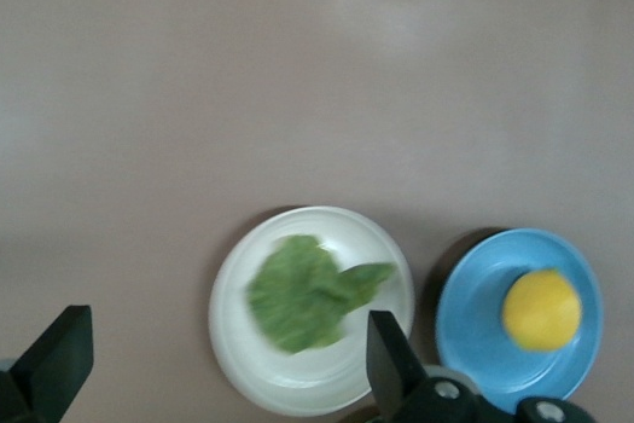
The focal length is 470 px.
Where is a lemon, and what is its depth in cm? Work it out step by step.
Position in the image: (541, 306)
Endpoints: (509, 335), (572, 288)
Size in pixels = sqrt((572 - 509)**2 + (335 - 288)**2) = 79 px
Real size ~ 7.9 cm
Depth = focal length * real size / size in pixels = 470 * 7.9 / 79 = 47.0 cm
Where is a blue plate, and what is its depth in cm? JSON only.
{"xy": [510, 374], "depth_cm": 50.5}
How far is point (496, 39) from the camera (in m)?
0.525
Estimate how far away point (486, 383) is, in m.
0.498
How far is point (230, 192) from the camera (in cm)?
45.7
